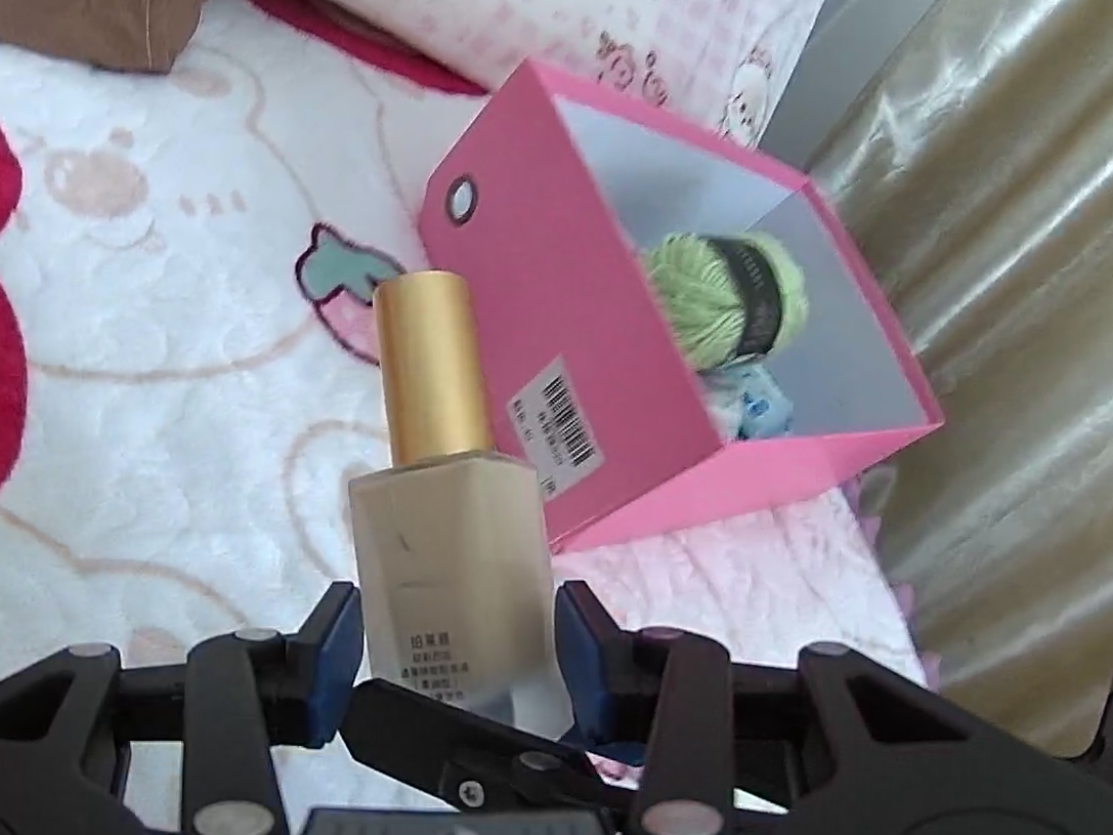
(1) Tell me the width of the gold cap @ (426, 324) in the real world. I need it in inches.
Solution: 0.8
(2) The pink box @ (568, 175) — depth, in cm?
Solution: 30.5
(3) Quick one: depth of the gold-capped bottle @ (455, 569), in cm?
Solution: 15.1
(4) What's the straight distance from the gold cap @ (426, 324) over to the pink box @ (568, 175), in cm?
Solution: 16.9
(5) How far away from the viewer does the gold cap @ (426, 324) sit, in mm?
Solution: 166
